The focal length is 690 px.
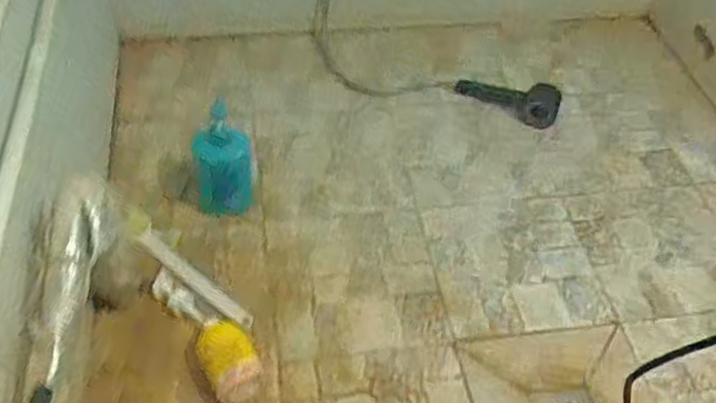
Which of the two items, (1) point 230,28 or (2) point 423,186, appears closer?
(2) point 423,186

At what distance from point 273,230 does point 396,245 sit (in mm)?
251

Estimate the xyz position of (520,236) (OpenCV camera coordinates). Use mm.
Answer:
(328, 72, 1399)

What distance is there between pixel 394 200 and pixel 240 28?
0.75 metres

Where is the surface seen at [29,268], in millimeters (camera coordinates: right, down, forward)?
(-393, 81, 826)

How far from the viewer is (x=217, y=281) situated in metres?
1.28

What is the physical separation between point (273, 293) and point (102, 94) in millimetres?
677

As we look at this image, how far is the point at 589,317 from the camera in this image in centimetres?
128.0

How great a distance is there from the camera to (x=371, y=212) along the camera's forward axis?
1.41m

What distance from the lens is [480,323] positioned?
1239 mm

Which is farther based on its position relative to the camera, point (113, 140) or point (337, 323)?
point (113, 140)

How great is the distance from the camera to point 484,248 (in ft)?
4.45

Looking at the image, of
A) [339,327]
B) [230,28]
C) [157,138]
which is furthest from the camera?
[230,28]

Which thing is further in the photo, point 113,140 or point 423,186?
point 113,140

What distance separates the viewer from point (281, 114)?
186.5cm

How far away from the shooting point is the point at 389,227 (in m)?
1.36

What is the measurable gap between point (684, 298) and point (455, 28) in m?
0.81

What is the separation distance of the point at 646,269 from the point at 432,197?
0.45m

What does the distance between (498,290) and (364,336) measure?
0.28 meters

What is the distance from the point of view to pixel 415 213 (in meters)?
1.40

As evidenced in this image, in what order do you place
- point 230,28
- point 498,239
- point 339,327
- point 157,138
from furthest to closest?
point 230,28, point 157,138, point 498,239, point 339,327

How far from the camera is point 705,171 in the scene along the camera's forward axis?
1541 mm

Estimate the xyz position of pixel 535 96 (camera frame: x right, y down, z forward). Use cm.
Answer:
(41.6, -24.7, 162.1)
